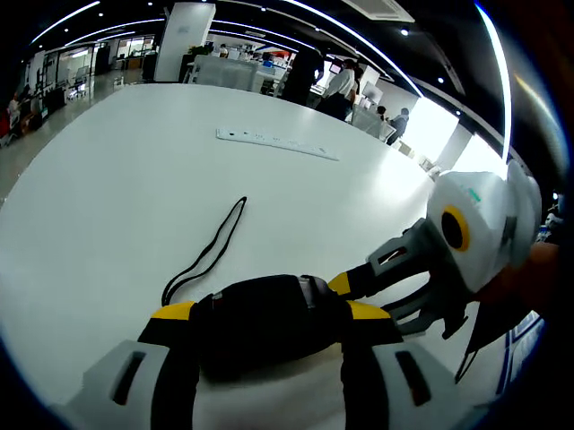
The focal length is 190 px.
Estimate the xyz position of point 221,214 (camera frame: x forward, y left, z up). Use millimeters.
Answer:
(198, 60, 1)

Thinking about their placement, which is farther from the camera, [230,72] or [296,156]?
[230,72]

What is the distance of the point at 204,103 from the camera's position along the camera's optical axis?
16.90 inches

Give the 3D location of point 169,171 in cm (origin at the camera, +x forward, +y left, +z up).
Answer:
(21.7, 14.4, 5.9)

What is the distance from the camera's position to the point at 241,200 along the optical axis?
21.4 cm

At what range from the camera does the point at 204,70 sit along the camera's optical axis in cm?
102.8

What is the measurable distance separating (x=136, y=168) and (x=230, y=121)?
242mm

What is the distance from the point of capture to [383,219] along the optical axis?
0.293 meters

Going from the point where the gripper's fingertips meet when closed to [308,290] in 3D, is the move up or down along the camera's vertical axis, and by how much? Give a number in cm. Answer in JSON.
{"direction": "up", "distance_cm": 2.3}

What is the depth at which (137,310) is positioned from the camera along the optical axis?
10.5 centimetres

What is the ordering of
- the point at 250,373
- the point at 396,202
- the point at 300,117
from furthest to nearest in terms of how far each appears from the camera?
the point at 300,117, the point at 396,202, the point at 250,373

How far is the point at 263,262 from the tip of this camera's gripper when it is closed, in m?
0.063

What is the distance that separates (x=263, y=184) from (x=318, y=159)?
169mm

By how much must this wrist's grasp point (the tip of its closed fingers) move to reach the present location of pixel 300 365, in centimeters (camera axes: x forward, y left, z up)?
(0.1, -1.5, -6.3)

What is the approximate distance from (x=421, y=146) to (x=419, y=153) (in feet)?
0.745

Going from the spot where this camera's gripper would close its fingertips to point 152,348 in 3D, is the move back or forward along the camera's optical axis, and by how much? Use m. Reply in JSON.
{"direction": "back", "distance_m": 0.069}

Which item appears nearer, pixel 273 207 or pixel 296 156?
pixel 273 207

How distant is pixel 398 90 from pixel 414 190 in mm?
5415

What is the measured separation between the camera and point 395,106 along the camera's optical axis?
375.0 centimetres

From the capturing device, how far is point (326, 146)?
42.9cm

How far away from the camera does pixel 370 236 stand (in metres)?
0.248

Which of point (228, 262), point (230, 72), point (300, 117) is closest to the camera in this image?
point (228, 262)

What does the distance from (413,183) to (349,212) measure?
1.462ft

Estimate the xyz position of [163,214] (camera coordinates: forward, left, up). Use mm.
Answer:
(173, 120, 1)

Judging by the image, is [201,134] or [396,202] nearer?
[201,134]

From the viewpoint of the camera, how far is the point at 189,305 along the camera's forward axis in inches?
3.37

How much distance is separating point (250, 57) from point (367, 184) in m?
4.226
